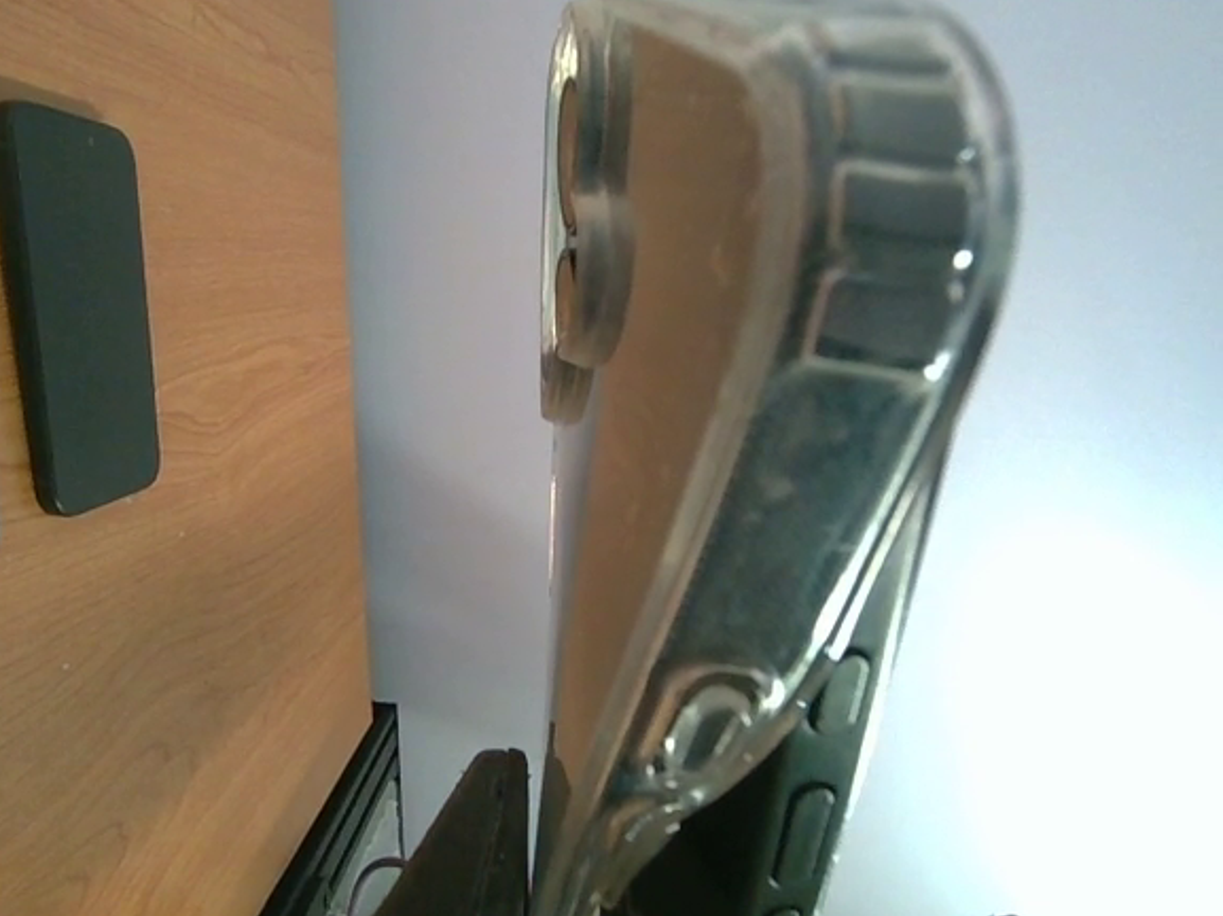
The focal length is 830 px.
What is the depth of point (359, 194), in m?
0.676
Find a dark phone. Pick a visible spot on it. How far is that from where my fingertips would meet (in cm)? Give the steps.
Where the fingertips would meet: pixel (549, 800), depth ≈ 9.5 cm
Dark phone: pixel (66, 196), depth ≈ 30.8 cm
Ahead = object depth - fingertip depth = 30.8 - 9.5 = 21.3 cm
Right of the fingertips ≈ -17.8 cm
Down from the fingertips ≈ -14.7 cm
Straight-line distance = √(ahead² + right² + down²) = √(21.3² + (-17.8)² + (-14.7)²) = 31.4 cm
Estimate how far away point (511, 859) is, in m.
0.076
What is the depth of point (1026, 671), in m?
0.713
